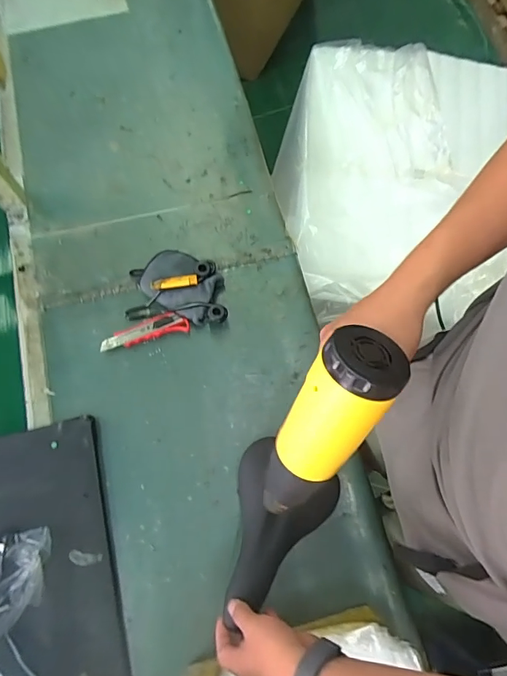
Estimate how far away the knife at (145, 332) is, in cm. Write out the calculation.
Opposite edges: (100, 344), (189, 322)
Physical size parallel to the image plane: about 16.9 cm
Size in the image = sqrt((189 - 100)^2 + (344 - 322)^2) = 92 px
Focal length: about 420 px
Distance from the camera = focal length * physical size / size in the image = 420 * 16.9 / 92 = 77.2 cm
